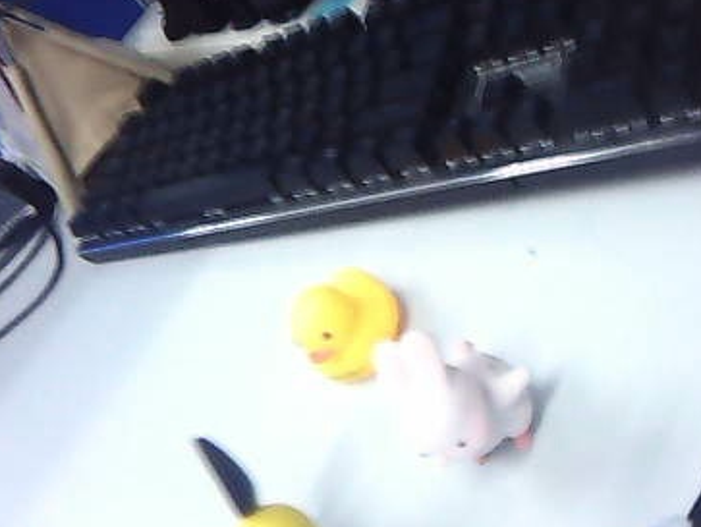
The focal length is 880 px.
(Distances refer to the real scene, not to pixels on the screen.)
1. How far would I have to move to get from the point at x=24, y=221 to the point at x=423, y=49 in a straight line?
Straight line: 370 mm.
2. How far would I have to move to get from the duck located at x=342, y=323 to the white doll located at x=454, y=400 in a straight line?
Straight line: 96 mm.
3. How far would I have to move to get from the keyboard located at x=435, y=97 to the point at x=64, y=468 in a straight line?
Straight line: 262 mm.
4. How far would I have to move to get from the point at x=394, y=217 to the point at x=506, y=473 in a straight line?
Straight line: 160 mm.
